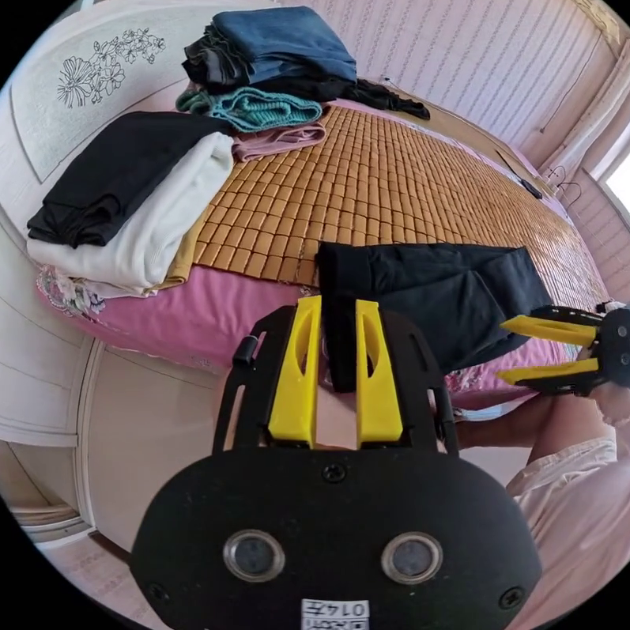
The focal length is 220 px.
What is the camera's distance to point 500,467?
0.855 meters

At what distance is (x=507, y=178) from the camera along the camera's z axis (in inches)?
33.24

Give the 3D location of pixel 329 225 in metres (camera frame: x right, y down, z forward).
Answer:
(0.027, -0.186, 0.441)

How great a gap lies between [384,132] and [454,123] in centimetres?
122.8

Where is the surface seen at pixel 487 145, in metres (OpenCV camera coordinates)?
(1.357, -1.367, 1.093)

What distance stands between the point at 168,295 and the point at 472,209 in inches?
35.46

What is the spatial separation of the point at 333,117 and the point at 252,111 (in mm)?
529

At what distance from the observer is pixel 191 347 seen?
363mm

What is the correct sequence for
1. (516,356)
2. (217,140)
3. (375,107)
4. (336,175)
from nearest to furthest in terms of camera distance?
(217,140), (516,356), (336,175), (375,107)

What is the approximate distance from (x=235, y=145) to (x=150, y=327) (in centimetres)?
51.4

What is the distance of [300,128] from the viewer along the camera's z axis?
523 millimetres

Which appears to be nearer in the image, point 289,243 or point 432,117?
point 289,243

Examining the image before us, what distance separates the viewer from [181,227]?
28.9 cm

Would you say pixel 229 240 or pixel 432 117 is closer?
pixel 229 240

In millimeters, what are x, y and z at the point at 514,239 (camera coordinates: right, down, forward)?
(726, -267, 572)

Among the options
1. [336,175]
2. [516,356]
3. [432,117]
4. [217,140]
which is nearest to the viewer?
[217,140]

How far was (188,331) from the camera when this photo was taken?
355 mm

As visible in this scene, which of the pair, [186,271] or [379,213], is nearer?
[186,271]

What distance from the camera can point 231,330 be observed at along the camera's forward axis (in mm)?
355

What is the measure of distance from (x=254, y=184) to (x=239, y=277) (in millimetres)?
261

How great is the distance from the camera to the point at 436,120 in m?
1.052

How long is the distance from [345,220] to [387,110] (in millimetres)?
1152

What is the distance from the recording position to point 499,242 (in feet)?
1.777
